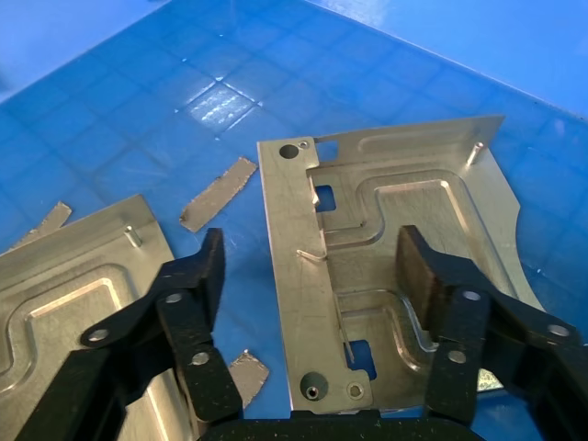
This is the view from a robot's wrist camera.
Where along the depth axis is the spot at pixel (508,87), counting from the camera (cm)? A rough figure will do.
Looks like 24 centimetres.
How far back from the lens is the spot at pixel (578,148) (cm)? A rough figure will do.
Maybe 22 centimetres.
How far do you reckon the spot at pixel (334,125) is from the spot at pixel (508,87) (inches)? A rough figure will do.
About 4 inches apart.
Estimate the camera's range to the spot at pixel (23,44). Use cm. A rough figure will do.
Roughly 23 centimetres from the viewpoint.
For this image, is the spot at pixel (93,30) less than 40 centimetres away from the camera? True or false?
true
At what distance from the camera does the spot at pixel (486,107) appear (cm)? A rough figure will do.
Approximately 24 centimetres.
